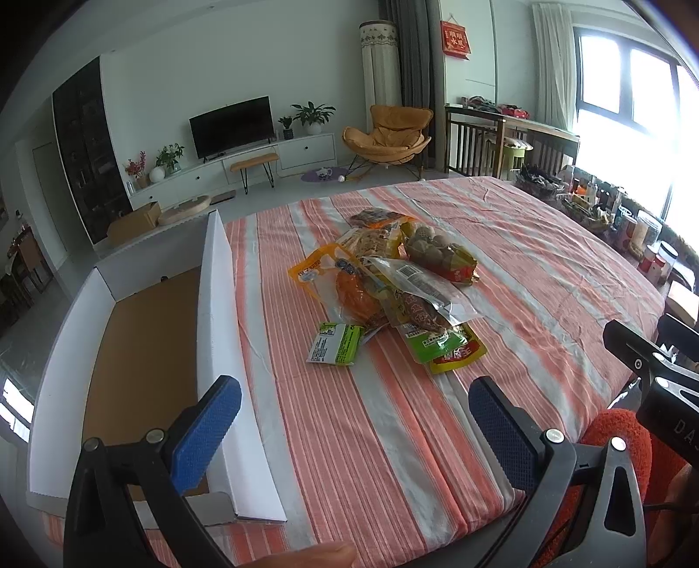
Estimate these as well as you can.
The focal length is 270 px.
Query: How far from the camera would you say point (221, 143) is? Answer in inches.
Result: It's roughly 87 inches from the lens.
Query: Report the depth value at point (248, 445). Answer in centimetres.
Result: Close to 19 centimetres.
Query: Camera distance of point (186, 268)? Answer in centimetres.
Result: About 45 centimetres.
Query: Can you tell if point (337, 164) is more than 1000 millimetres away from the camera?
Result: Yep.
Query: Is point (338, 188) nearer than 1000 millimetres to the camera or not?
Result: Nope.
